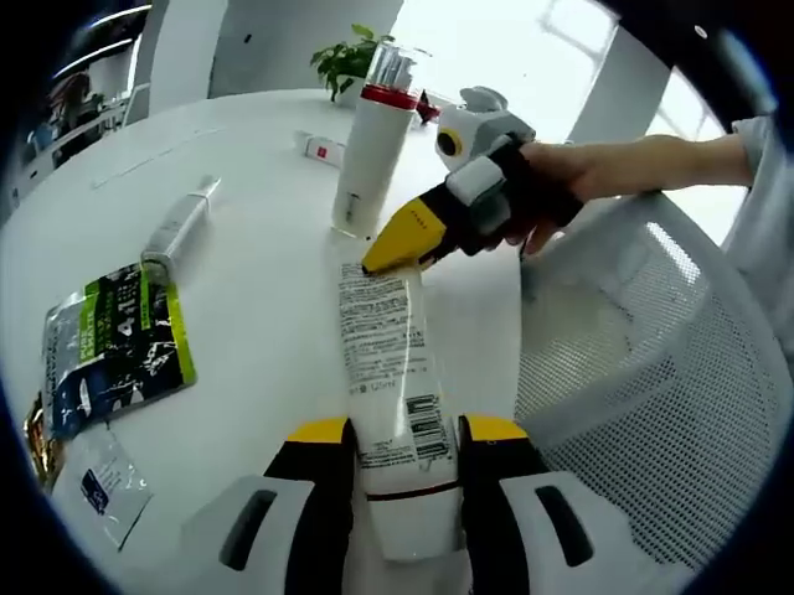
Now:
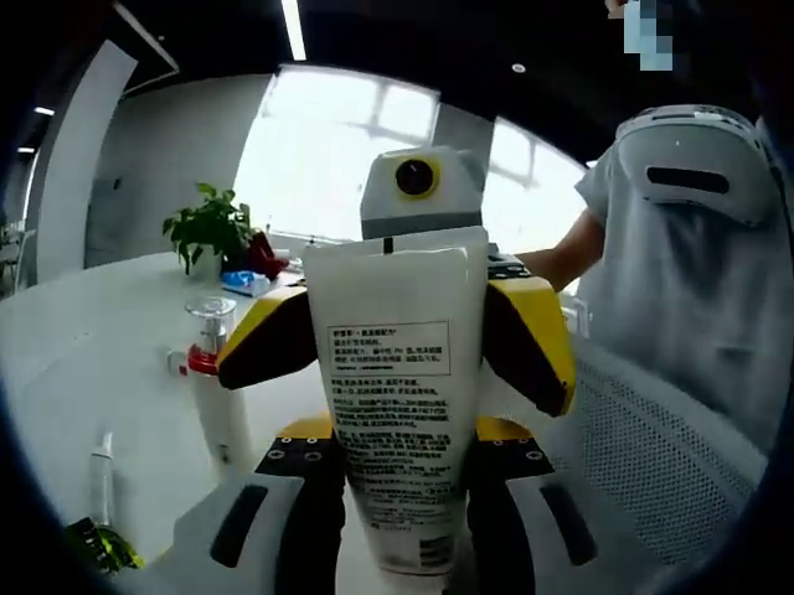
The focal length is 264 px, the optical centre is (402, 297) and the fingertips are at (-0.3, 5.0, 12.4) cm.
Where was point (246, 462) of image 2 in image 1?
[367, 229]
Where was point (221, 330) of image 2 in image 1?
[409, 69]
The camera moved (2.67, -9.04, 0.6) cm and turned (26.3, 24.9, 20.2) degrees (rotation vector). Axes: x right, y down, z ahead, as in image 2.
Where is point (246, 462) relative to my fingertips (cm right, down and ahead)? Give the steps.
Same point in image 1: (367, 229)
Lens distortion: too large to triangulate
Depth ≈ 18.3 cm
Right of the camera ≈ -15.1 cm
Down from the camera ≈ 16.0 cm
Offset = (right, down, depth) - fingertips = (-15.1, 16.0, 18.3) - (-0.3, 5.0, 12.4) = (-14.8, 11.0, 5.9) cm
Is that point where the fingertips would close? no
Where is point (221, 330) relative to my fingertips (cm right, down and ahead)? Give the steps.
Same point in image 1: (409, 69)
Lens distortion: too large to triangulate
Depth ≈ 15.4 cm
Right of the camera ≈ -12.9 cm
Down from the camera ≈ 2.3 cm
Offset = (right, down, depth) - fingertips = (-12.9, 2.3, 15.4) - (-0.3, 5.0, 12.4) = (-12.6, -2.7, 3.0) cm
Is that point where the fingertips would close? no
